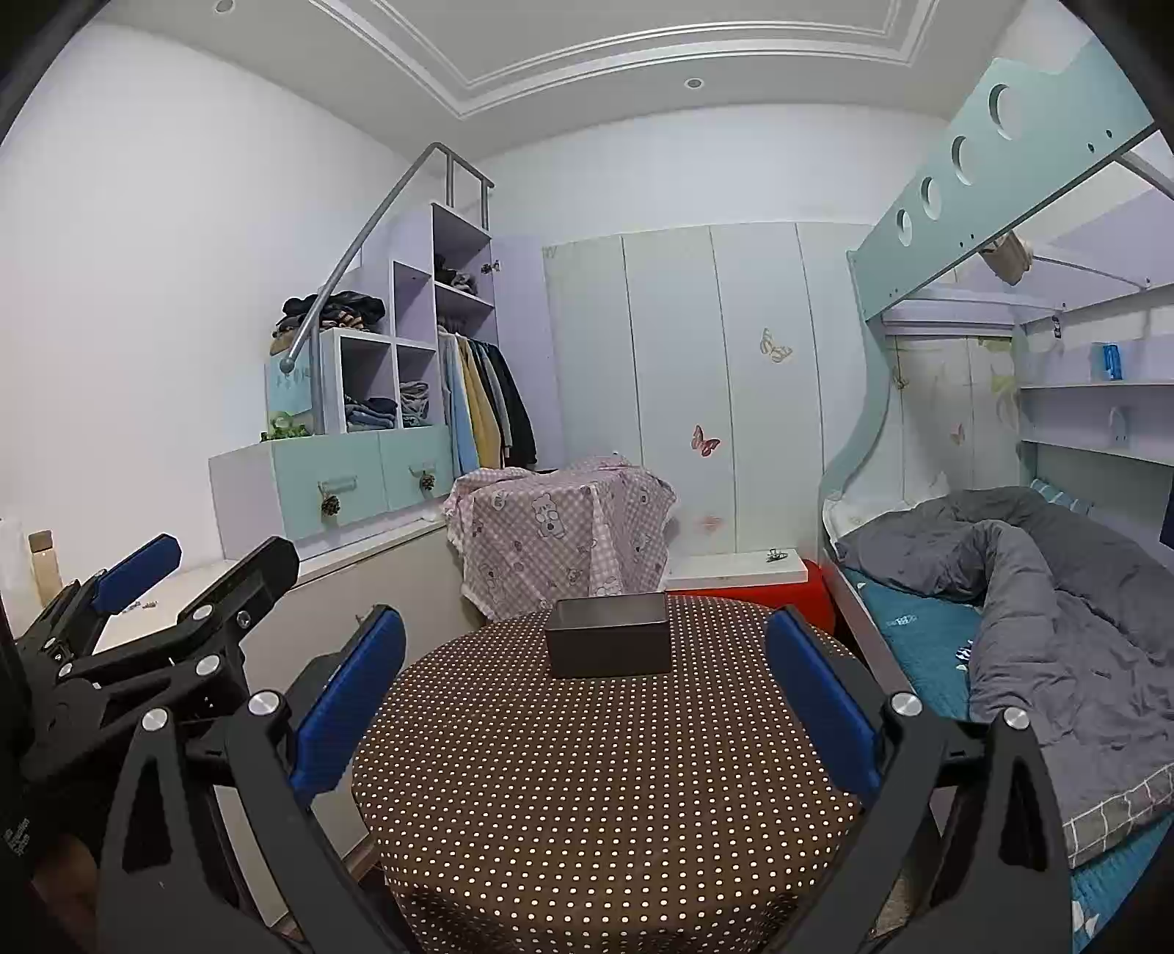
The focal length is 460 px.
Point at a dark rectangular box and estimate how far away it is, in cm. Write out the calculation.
Location: (596, 637)
Opposite edges: (546, 640), (669, 632)
Apparent size = √((669 - 546)² + (640 - 632)²) = 123 px
Actual size ≈ 13.5 cm
Depth = focal length × actual size / apparent size = 460 × 13.5 / 123 = 50.5 cm
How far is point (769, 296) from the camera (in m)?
1.659
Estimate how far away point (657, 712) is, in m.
0.406
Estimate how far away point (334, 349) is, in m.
1.039
